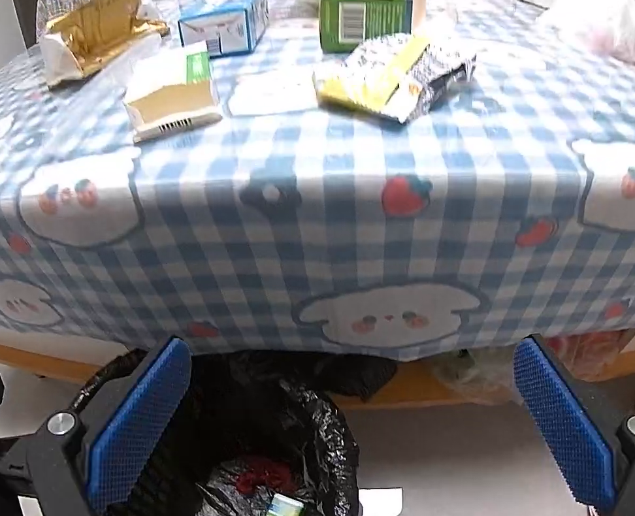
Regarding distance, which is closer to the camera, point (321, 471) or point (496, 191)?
point (496, 191)

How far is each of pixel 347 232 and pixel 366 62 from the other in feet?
0.381

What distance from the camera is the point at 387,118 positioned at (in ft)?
0.726

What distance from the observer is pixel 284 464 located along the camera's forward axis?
19.34 inches

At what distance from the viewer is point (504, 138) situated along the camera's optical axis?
0.658ft

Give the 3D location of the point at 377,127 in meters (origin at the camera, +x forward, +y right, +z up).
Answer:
(0.216, 0.033, 0.073)

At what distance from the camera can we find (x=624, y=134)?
200mm

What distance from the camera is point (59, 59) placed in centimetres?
30.5

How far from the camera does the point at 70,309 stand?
0.299 m

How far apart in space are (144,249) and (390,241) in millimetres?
145

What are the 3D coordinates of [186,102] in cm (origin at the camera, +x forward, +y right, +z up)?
(23.5, -8.6, 9.7)

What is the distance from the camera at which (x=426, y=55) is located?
0.767 feet

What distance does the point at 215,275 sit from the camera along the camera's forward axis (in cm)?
24.6

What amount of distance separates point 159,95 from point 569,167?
9.82 inches

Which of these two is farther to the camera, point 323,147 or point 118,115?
point 118,115

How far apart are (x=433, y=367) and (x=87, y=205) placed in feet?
1.171

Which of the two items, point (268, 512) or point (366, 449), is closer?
point (268, 512)

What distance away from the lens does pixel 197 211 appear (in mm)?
205

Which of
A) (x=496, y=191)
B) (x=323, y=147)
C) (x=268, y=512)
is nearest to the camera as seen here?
(x=496, y=191)

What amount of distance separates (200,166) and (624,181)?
0.233m

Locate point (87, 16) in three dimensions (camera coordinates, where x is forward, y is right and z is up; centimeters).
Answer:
(32.6, -25.7, 25.1)

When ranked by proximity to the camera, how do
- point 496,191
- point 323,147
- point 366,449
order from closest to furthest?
1. point 496,191
2. point 323,147
3. point 366,449

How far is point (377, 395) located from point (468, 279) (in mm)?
234
